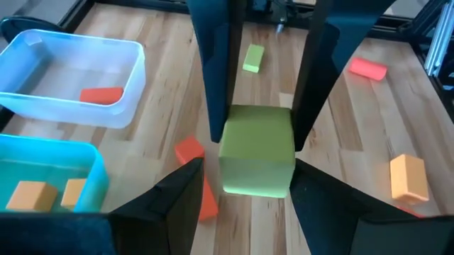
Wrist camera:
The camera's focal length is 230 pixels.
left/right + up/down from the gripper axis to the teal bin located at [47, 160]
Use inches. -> 9.7 in left, 3.3 in down
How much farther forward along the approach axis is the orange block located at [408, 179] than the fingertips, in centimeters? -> 16.7 cm
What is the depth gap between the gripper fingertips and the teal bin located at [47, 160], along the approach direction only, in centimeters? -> 16.8 cm
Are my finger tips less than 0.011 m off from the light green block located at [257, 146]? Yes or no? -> no
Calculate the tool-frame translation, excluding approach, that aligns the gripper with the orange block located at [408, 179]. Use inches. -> 9.1 in right, 4.4 in down
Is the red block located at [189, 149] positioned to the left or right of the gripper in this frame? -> left
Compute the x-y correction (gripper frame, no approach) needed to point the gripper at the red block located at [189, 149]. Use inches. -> 2.4 in left, 2.9 in down
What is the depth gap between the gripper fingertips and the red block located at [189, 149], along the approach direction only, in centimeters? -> 17.8 cm
